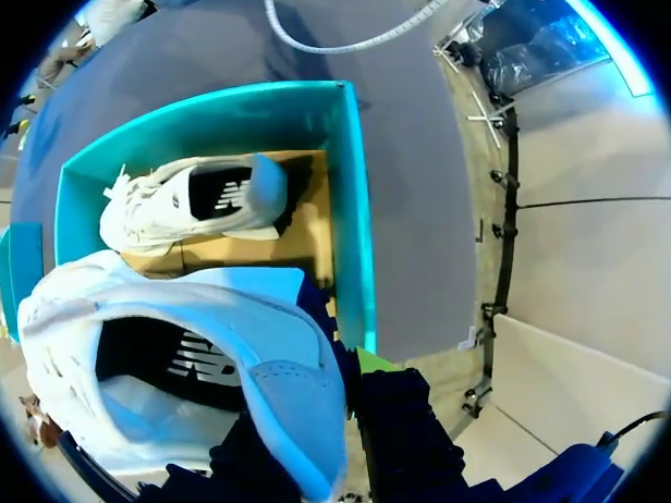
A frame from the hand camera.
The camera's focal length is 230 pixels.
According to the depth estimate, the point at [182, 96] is 26 cm from the camera.
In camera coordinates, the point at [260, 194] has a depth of 17 cm.
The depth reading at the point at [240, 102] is 16 cm.
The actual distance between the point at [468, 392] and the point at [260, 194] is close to 188 cm.
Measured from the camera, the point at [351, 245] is 20 cm away.
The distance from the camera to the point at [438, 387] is 124 cm.
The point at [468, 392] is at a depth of 127 cm.
